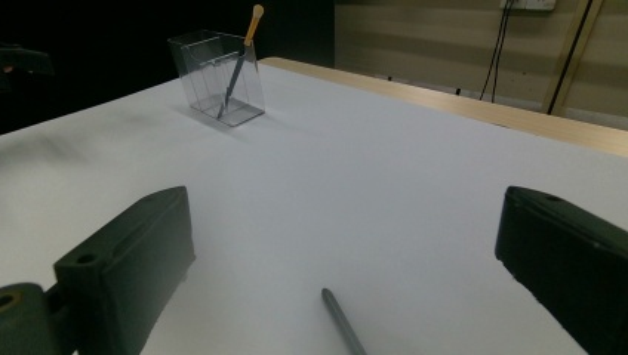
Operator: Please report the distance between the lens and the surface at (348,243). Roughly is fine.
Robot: 0.25 m
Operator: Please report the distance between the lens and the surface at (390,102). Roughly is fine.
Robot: 0.44 m
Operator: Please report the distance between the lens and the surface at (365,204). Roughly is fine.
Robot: 0.28 m
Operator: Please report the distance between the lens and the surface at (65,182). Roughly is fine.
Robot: 0.36 m
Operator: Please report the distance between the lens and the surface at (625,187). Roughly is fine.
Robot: 0.27 m
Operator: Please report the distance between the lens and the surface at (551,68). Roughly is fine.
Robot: 1.21 m
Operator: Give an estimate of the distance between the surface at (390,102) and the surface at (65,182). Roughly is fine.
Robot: 0.41 m
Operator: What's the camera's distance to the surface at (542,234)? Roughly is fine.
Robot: 0.07 m
